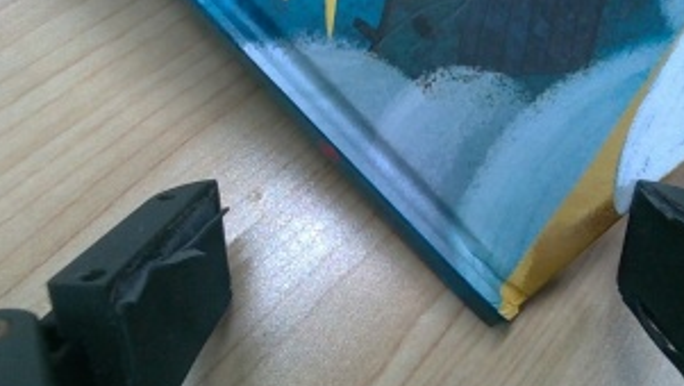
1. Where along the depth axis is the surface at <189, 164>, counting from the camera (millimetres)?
117
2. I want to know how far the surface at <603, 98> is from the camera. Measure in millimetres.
90
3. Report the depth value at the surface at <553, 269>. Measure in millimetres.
93
